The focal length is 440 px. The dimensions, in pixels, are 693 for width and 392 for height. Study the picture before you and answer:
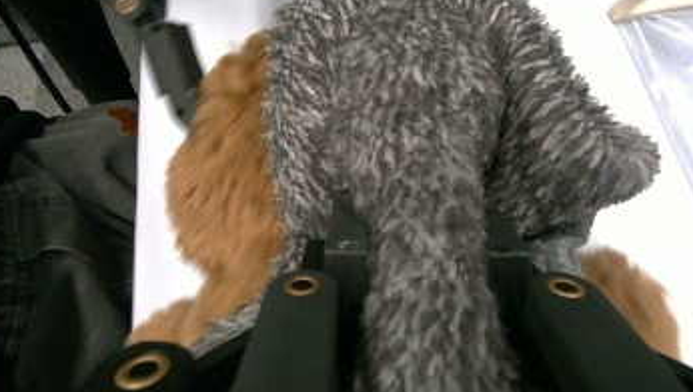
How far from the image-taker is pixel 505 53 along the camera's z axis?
0.330 feet

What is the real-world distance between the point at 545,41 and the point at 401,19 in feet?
0.113

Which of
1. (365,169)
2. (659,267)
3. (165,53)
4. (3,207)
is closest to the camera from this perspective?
(365,169)

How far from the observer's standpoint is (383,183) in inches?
3.15

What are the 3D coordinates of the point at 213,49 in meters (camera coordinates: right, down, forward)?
(-0.086, -0.095, 0.282)

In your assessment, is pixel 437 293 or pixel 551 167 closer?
pixel 437 293

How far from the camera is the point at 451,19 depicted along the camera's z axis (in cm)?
10.5

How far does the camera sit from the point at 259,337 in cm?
6.2

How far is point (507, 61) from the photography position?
0.099 meters

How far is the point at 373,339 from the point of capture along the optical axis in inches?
2.67

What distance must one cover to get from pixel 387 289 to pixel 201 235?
0.325ft

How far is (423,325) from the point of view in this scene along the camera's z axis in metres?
0.066

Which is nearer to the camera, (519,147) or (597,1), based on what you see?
(519,147)

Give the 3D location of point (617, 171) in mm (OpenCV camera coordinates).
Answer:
(55, -5, 86)

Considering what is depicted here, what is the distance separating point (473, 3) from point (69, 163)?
0.335 meters

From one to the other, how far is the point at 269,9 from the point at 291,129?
0.226 metres

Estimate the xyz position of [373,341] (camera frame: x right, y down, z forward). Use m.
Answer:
(0.004, 0.022, 0.067)

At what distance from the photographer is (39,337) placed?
279 millimetres

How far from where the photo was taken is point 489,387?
0.063 meters

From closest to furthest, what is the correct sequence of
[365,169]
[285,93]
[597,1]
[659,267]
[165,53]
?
[365,169], [285,93], [165,53], [659,267], [597,1]

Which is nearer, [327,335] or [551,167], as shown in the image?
[327,335]

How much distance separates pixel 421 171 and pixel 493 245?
0.019 meters

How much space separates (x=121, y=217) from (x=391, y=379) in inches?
13.50
